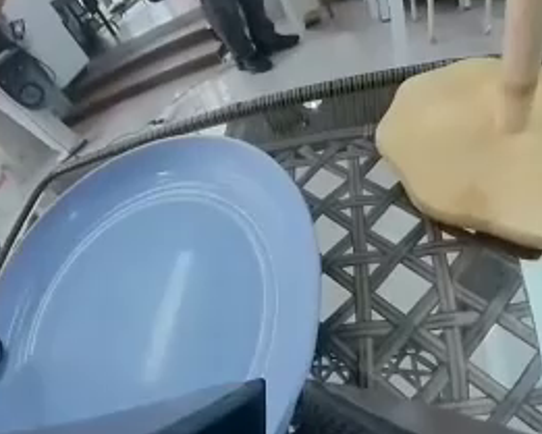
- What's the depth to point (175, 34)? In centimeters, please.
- 232.1 centimeters.
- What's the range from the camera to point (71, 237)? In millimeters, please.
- 205 millimeters.
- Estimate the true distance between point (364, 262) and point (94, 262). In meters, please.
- 0.172 meters.
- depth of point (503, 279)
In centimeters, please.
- 12.8 centimeters.
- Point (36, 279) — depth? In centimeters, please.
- 19.3 centimeters.
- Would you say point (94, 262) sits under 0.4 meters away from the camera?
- Yep.
